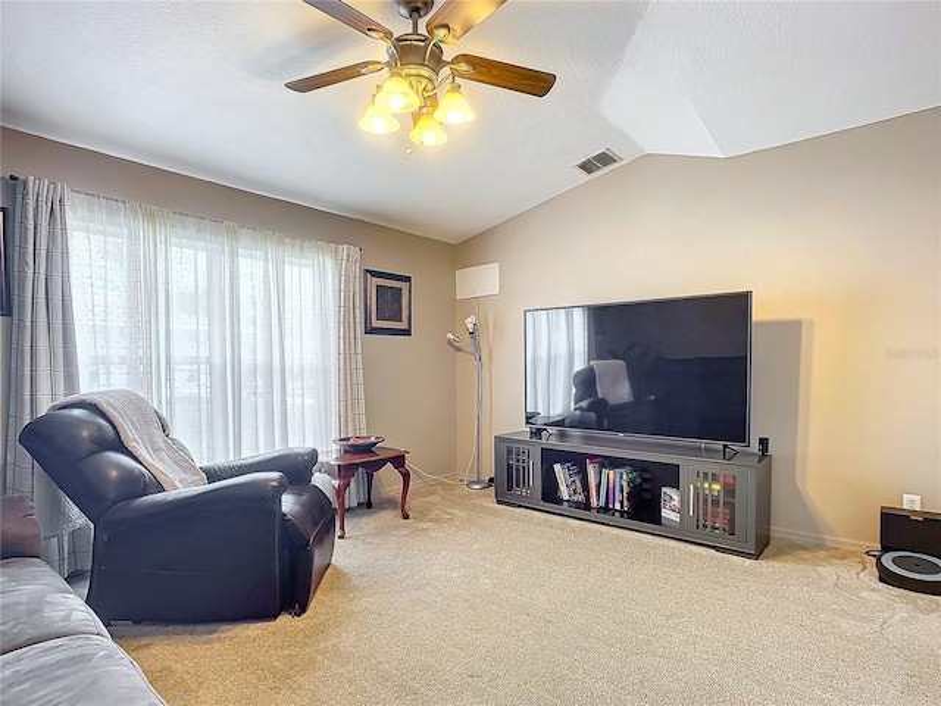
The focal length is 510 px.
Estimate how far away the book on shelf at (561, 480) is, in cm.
368.0
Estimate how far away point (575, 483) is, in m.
3.658
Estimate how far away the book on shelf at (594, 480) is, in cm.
356.1
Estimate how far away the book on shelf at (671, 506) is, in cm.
322.6
